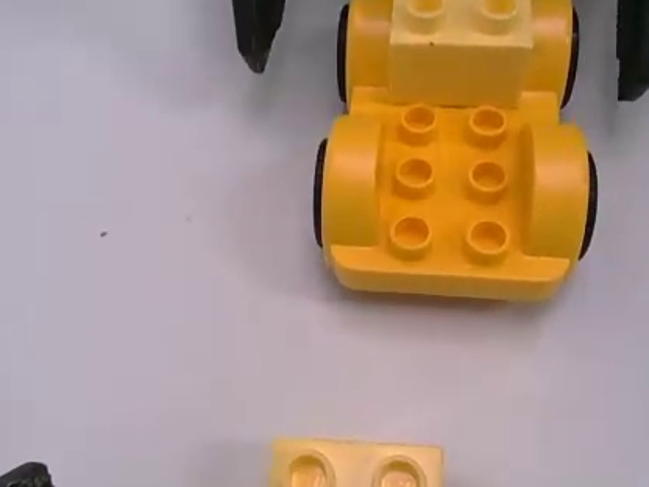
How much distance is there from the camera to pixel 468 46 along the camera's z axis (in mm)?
136

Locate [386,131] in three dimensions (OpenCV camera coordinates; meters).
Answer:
(0.015, -0.026, 0.147)

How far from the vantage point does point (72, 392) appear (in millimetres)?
143

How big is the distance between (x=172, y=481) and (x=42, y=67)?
0.143 meters

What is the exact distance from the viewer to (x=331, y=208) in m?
0.131

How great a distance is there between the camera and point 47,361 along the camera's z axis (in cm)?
14.8

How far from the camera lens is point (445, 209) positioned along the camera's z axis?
5.32 inches

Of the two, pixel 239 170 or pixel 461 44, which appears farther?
pixel 239 170

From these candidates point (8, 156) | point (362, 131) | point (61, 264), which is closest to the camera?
point (362, 131)

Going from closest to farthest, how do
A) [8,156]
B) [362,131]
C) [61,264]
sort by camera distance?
[362,131] → [61,264] → [8,156]

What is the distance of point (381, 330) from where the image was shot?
0.144 m

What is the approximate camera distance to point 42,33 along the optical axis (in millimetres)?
212

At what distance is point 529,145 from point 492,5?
0.035m

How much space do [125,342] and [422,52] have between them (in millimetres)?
98

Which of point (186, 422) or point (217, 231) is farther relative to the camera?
point (217, 231)

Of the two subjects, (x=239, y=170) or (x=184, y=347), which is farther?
(x=239, y=170)

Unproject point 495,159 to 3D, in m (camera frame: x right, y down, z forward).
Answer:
(0.039, -0.019, 0.140)

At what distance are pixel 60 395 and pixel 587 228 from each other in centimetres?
12.5

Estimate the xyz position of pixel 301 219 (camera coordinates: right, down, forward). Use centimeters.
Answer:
(-0.6, -0.6, 16.3)

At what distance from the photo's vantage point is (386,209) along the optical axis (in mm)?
136

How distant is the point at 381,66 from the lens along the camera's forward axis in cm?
15.3

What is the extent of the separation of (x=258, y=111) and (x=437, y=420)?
0.104 metres

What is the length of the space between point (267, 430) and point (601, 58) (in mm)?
145
